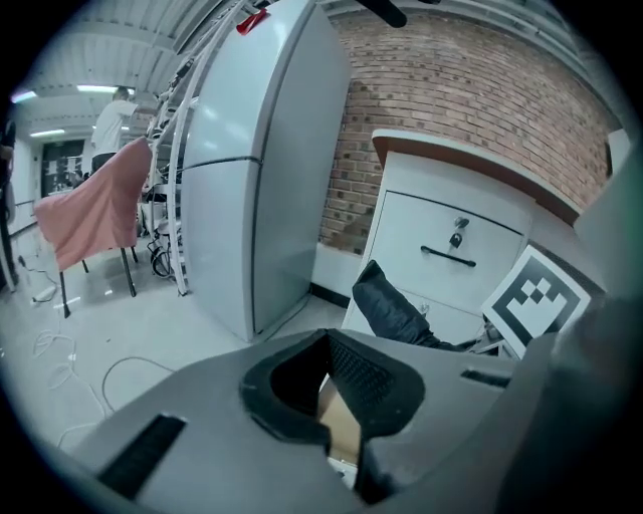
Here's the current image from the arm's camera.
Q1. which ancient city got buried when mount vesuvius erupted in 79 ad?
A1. pompeii was buried by the eruption, along with nearby towns like herculaneum.

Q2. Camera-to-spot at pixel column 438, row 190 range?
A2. 0.226m

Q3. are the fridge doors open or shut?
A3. both shut

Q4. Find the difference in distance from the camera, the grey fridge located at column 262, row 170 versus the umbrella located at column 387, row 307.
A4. 0.177m

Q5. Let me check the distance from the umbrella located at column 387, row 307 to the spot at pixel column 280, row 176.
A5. 0.470m

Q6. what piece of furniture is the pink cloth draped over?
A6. chair

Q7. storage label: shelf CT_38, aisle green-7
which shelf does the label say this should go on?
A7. it should go on shelf CT_38.

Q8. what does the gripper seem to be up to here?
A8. working near a white cabinet

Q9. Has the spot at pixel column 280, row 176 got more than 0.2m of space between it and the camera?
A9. yes

